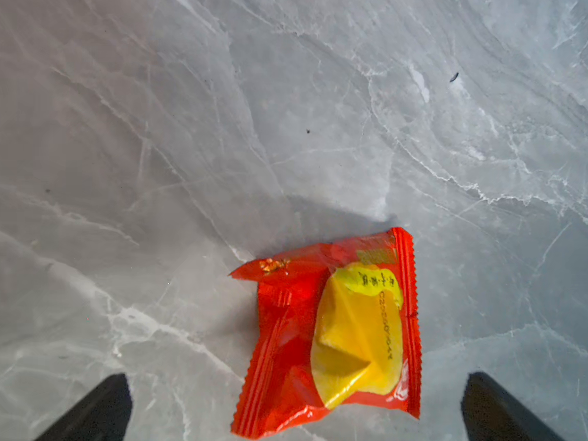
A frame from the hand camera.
Give the horizontal offset in the image from the fingertips to the red sachet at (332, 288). Spell it out.
right fifteen millimetres

Is the gripper going to be short of the red sachet even after moving 30 millimetres in the direction it points?
yes

